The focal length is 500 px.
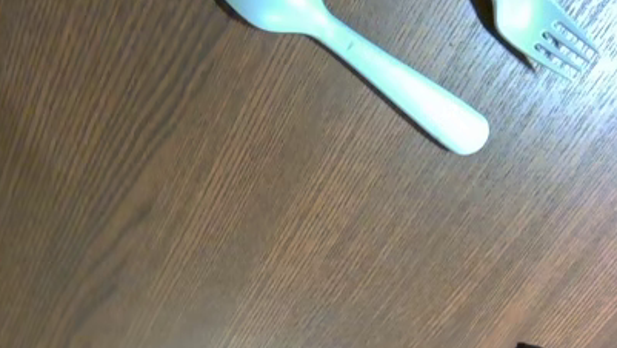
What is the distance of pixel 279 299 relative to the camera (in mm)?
283

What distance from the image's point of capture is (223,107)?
0.777 feet

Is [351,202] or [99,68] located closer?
[99,68]

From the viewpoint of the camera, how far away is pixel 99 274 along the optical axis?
0.26 m

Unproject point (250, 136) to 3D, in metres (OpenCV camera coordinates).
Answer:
(-0.029, -0.018, 0.244)

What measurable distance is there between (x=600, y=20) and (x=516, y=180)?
0.09 metres

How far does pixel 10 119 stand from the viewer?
219 mm

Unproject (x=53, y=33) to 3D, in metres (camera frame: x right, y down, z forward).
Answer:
(-0.113, -0.063, 0.210)

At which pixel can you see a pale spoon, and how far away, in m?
(340, 31), 0.230 m

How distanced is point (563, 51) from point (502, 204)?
3.23 inches

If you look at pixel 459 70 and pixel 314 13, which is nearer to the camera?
pixel 314 13

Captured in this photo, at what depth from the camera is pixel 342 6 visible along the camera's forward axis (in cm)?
23.1

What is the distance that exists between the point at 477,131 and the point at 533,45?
0.04 m

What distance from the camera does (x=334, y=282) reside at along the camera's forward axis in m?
0.28

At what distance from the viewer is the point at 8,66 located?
0.21 m

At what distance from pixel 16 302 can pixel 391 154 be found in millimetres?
217

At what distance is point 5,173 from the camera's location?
0.746 ft
